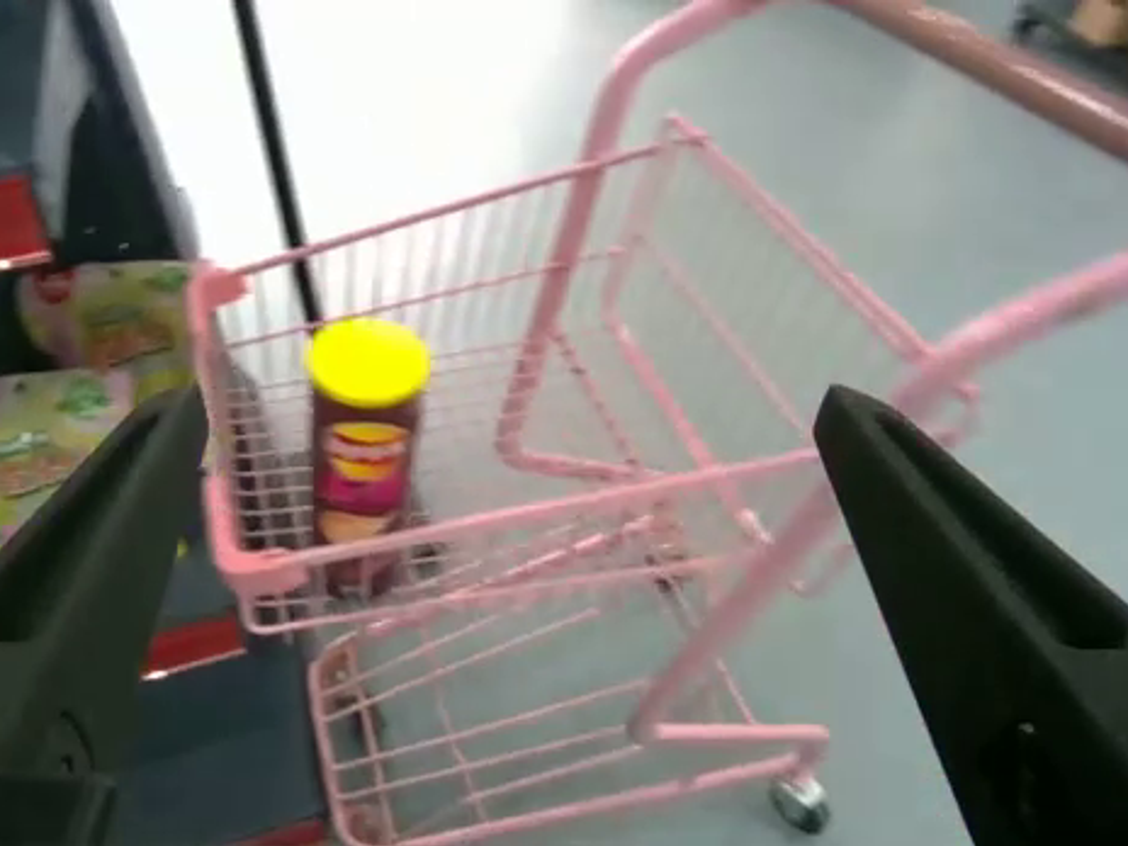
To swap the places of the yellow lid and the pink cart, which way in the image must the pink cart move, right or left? left
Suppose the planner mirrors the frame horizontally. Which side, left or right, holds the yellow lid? right
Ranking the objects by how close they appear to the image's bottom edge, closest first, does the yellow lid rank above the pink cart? no
